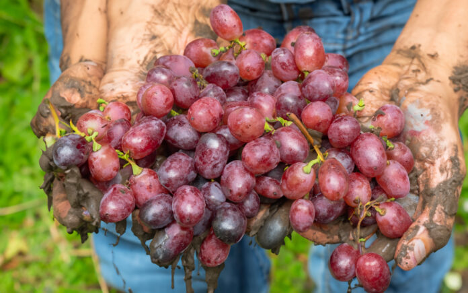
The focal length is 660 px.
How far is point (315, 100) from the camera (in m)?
0.380
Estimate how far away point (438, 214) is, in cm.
36.3
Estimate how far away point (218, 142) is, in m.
0.354
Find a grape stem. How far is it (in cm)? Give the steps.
Location: (305, 133)
Endpoints: (290, 112), (324, 160)
Apparent size = sqrt((324 - 290)^2 + (160 - 112)^2) = 59 px
True size: about 3.3 cm
Distance = focal length * true size / apparent size = 660 * 3.3 / 59 = 36.9 cm
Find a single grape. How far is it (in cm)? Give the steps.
Location: (211, 155)
Endpoints: (207, 178), (215, 133)
Apparent size = sqrt((215 - 207)^2 + (178 - 133)^2) = 46 px
True size: about 2.4 cm
Distance = focal length * true size / apparent size = 660 * 2.4 / 46 = 34.4 cm
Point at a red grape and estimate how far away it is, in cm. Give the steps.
Location: (333, 179)
Endpoints: (329, 158), (336, 200)
Apparent size = sqrt((336 - 329)^2 + (200 - 158)^2) = 43 px
True size: about 2.2 cm
Distance = focal length * true size / apparent size = 660 * 2.2 / 43 = 33.8 cm
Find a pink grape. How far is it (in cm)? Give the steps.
Location: (205, 114)
Endpoints: (190, 124), (219, 103)
Apparent size = sqrt((219 - 190)^2 + (124 - 103)^2) = 36 px
True size: about 2.0 cm
Distance = focal length * true size / apparent size = 660 * 2.0 / 36 = 36.7 cm
